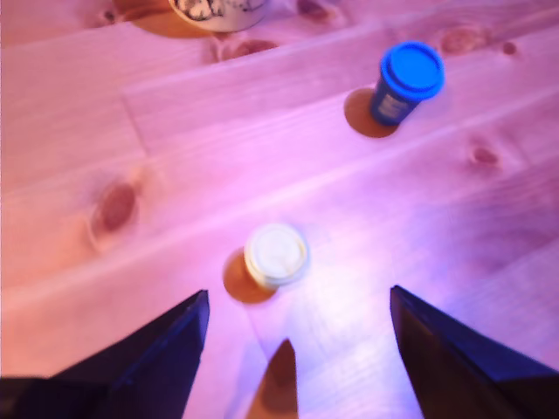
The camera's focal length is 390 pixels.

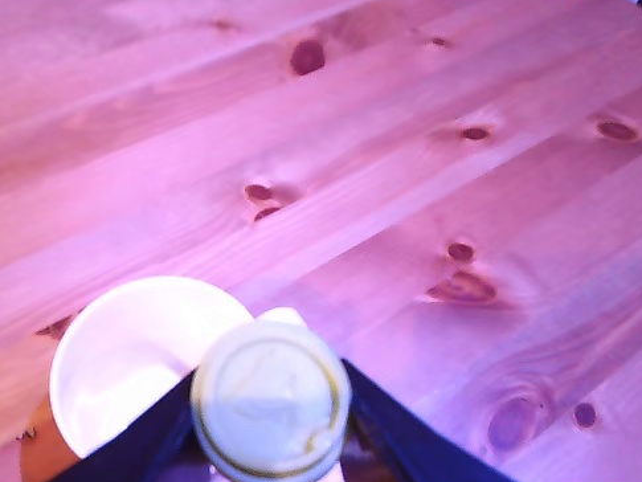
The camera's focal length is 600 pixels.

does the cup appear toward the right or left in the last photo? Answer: Left.
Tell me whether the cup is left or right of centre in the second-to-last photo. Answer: Right.
